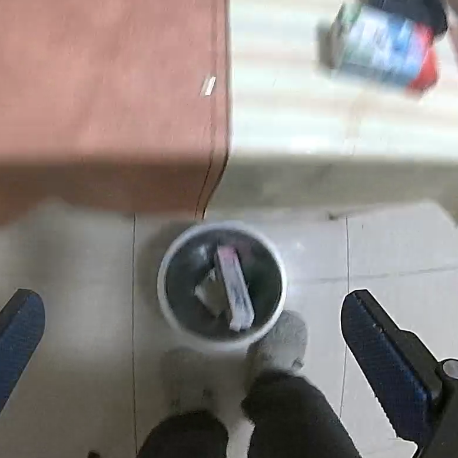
Input: Where should a highlight box go to cover the cream striped cloth at <304, 82>, right or left?
Output: right
Input: If you guide a person sharing the camera's view toward the brown cloth at <94, 10> by clock directions, with 12 straight ahead, is it closer to 9 o'clock or 3 o'clock?
Output: 9 o'clock
